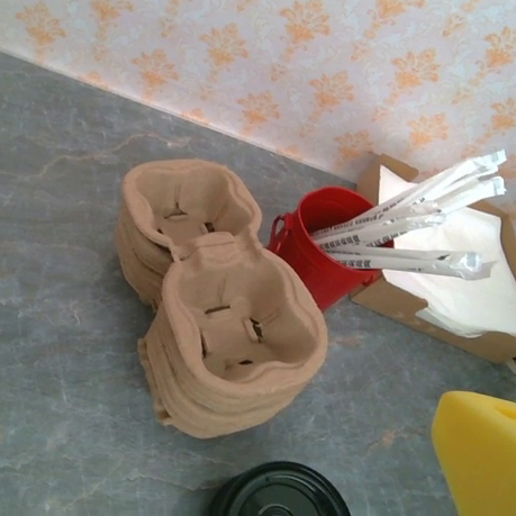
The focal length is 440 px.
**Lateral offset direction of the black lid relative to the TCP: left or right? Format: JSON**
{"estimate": "right"}

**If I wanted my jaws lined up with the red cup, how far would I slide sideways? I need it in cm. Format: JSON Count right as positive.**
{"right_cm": 11.4}

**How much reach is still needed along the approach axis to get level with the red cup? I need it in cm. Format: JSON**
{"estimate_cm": 33.8}

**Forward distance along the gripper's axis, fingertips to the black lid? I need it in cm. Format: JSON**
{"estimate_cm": 13.8}

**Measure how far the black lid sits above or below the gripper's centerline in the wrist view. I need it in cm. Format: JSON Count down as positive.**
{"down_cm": 21.9}

